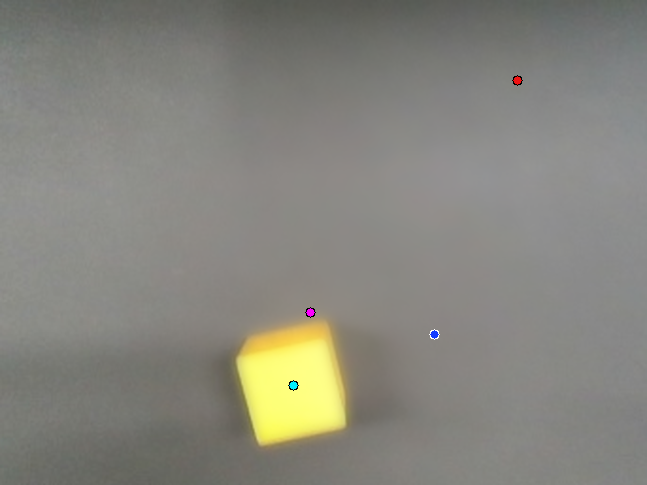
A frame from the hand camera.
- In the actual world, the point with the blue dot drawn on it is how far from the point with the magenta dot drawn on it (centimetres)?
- 7.5 centimetres
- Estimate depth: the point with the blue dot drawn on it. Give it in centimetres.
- 43.3 centimetres
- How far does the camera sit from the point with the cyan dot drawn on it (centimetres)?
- 38.1 centimetres
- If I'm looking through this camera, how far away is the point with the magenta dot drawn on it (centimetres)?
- 43.2 centimetres
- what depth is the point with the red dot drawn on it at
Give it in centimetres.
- 42.2 centimetres
